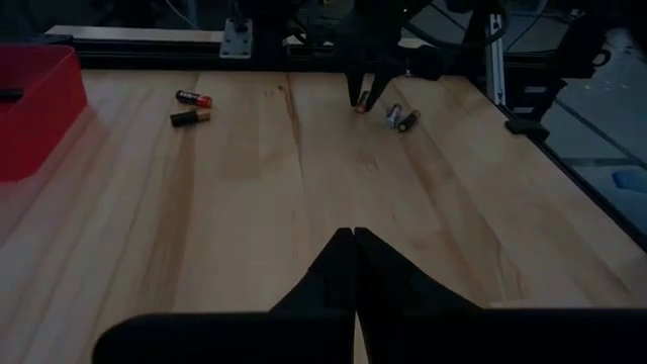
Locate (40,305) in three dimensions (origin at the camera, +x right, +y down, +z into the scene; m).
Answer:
(-0.210, 0.089, 0.238)

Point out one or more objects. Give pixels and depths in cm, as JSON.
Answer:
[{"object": "table", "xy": [329, 131], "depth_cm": 43.7}]

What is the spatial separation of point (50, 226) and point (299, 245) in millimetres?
223

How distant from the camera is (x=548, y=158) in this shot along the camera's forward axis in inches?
17.16

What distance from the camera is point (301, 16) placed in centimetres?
51.6

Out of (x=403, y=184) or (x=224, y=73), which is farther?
(x=224, y=73)

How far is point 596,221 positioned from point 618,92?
127.63 inches

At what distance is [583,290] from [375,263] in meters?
0.313

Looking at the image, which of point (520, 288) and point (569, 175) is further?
point (569, 175)

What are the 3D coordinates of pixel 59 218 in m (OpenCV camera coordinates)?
(-0.243, 0.031, 0.295)

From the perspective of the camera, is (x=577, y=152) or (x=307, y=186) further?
(x=577, y=152)

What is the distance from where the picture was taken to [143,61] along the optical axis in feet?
1.691

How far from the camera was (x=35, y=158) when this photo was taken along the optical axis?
334 millimetres

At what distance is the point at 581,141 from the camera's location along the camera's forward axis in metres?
2.065

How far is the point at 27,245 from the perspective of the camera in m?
0.273

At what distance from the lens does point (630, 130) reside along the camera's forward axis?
221.7cm

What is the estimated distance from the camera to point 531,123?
484mm

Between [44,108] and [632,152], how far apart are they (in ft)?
9.119
